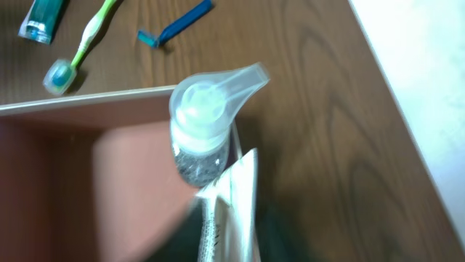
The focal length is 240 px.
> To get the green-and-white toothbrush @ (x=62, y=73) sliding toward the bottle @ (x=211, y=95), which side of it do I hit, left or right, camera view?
left
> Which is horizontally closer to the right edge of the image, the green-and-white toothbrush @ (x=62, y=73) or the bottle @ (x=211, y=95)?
the bottle
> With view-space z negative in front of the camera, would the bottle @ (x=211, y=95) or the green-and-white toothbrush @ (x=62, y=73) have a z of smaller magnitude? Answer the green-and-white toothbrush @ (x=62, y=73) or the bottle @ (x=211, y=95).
the bottle
